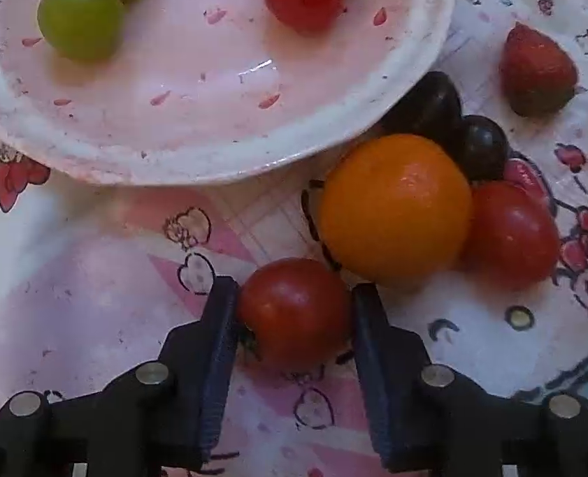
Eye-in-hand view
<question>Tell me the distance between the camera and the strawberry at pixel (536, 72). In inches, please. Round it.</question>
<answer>5</answer>
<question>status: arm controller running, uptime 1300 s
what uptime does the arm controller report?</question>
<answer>1300 s</answer>
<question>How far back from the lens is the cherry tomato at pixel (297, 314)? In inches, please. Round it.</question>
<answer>4</answer>
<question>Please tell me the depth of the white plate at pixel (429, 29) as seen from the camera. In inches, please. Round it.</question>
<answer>5</answer>
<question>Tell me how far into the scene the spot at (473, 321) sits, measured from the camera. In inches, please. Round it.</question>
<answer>5</answer>
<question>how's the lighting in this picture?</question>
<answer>fairly dim, with soft shadows</answer>
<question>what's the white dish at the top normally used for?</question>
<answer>it's normally used for holding or serving food.</answer>
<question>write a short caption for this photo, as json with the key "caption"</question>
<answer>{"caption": "a robot gripper around a small red fruit on a patterned cloth"}</answer>
